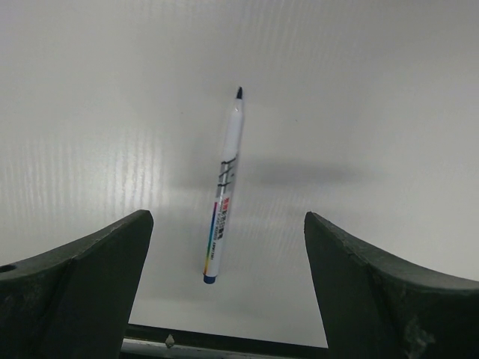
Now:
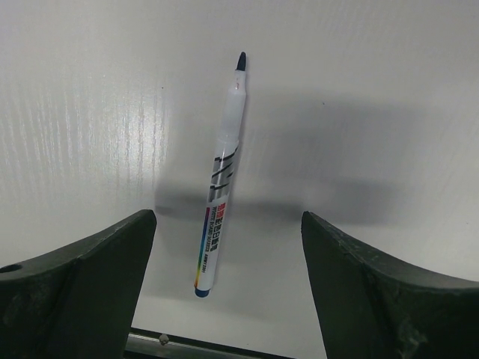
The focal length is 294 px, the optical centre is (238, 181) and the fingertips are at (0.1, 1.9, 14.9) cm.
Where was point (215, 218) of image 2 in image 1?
[221, 210]
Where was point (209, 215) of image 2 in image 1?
[217, 208]
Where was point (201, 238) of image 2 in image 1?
[210, 229]
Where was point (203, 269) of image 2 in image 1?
[212, 256]
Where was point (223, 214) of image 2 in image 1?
[227, 207]
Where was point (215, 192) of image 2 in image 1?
[221, 188]
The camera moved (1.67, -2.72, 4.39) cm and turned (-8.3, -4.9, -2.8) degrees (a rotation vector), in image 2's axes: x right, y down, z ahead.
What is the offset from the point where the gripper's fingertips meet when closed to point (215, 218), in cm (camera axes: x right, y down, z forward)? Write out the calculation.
In image 1: (221, 210)
Lens distortion: small
Without the rotation = (221, 210) rotated by (8.3, 4.9, 2.8) degrees = (246, 167)
Disparity in y = 167 - 218 = -51 px
Pixels from centre = 167 - 181 = -14 px
Depth = (focal length · move down - pixels from centre · move ahead) / disparity = (294 · (-2.72) - (-14) · 4.39) / (-51) = (-799.68 - (-61.46)) / (-51) = -738.22 / (-51) = 14.5 cm
Right of the camera = (x - centre x) · depth / focal length = (215 - 238) · 14.5 / 294 = -1.1 cm
Down from the camera = (y - centre y) · depth / focal length = (218 - 181) · 14.5 / 294 = 1.8 cm
Offset = (right, down, depth) - fingertips = (-1.1, 1.8, 14.5) - (0.1, 1.9, 14.9) = (-1.2, -0.1, -0.4) cm
Between the fingers? yes
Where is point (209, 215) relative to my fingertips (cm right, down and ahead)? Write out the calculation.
In image 1: (217, 208)
Lens distortion: small
Without the rotation = (217, 208) rotated by (8.3, 4.9, 2.8) degrees = (242, 165)
Disparity in y = 165 - 215 = -50 px
Pixels from centre = 165 - 181 = -16 px
Depth = (focal length · move down - pixels from centre · move ahead) / disparity = (294 · (-2.72) - (-16) · 4.39) / (-50) = (-799.68 - (-70.24)) / (-50) = -729.44 / (-50) = 14.6 cm
Right of the camera = (x - centre x) · depth / focal length = (209 - 238) · 14.6 / 294 = -1.4 cm
Down from the camera = (y - centre y) · depth / focal length = (215 - 181) · 14.6 / 294 = 1.7 cm
Offset = (right, down, depth) - fingertips = (-1.4, 1.7, 14.6) - (0.1, 1.9, 14.9) = (-1.5, -0.2, -0.3) cm
Between the fingers? yes
